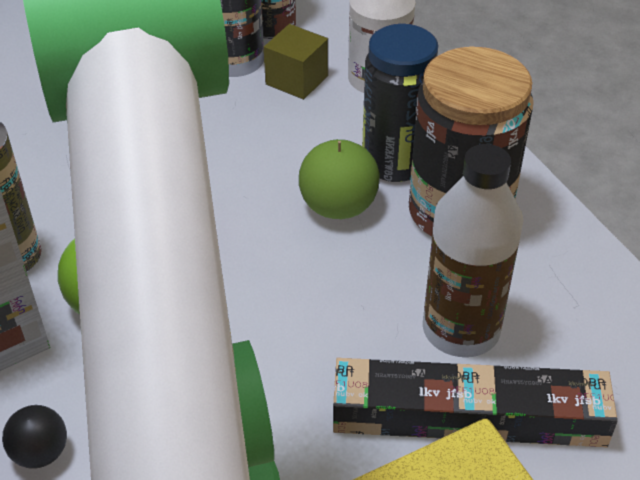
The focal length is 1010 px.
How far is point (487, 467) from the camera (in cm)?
65.3
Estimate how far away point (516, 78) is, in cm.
76.5
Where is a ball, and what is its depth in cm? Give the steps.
Location: (34, 436)
Edges: (34, 405), (34, 468)
Span in pixels = 468 - 405 = 63 px
True span ≈ 4.2 cm
Distance from the camera = focal length · true span / span in pixels = 1010 · 4.2 / 63 = 67.3 cm
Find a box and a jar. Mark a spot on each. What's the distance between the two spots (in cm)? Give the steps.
Box: pixel (473, 400), depth ≈ 69.5 cm
Jar: pixel (465, 118), depth ≈ 74.6 cm
Difference in the image plane ≈ 20.0 cm
Depth difference = 74.6 - 69.5 = 5.1 cm
Total distance = √(difference in the image plane² + depth difference²) = √(20.0² + 5.1²) = 20.6 cm
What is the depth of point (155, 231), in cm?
37.9
